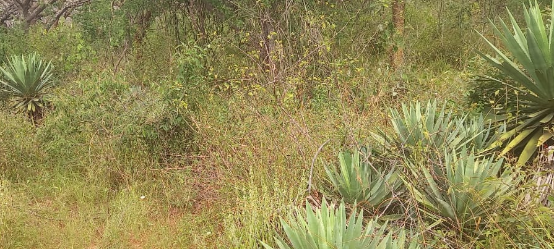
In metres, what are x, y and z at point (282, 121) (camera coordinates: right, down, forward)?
(0.05, -0.03, 4.58)

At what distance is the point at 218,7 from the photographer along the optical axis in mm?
7553

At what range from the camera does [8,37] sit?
10.0 meters

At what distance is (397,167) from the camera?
3643 mm

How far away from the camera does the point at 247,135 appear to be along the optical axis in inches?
181

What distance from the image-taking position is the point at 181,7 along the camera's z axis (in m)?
8.17

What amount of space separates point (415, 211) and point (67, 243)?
2.78 m

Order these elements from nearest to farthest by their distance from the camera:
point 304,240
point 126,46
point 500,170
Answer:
point 304,240 → point 500,170 → point 126,46

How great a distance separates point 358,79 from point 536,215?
317 cm

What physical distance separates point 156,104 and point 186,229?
1.87 meters

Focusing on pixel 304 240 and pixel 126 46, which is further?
pixel 126 46

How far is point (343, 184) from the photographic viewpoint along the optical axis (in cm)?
347

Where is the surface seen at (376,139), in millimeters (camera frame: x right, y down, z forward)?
(759, 120, 3995)

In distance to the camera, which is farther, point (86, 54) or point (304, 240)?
point (86, 54)

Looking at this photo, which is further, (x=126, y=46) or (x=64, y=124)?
(x=126, y=46)

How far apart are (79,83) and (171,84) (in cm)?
126

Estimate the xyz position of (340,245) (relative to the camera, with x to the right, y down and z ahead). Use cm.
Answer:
(32, 62, 262)

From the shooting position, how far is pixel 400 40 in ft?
24.5

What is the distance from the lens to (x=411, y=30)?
27.5 ft

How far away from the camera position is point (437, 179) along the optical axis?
11.3 feet

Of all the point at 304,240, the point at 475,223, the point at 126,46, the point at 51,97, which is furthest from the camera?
the point at 126,46

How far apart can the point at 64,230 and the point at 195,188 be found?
121 cm

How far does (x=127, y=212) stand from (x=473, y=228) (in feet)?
9.47
